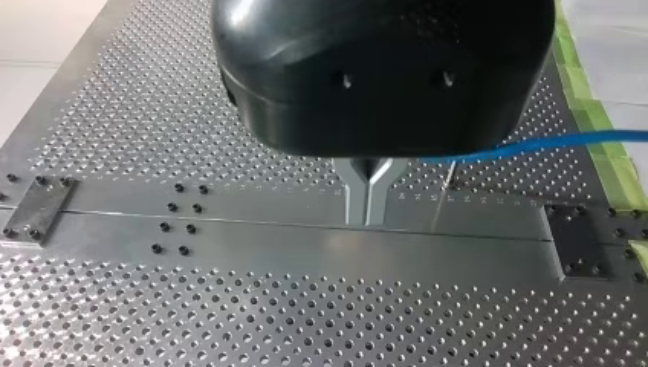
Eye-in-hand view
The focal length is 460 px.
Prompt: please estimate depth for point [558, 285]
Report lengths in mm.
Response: 499 mm

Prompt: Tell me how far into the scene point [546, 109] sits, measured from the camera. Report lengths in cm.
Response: 69 cm

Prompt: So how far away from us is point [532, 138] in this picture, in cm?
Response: 64 cm

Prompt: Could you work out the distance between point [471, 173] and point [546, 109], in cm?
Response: 19 cm

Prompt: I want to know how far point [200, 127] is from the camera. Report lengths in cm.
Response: 65 cm

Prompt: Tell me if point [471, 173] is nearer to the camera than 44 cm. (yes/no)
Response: no

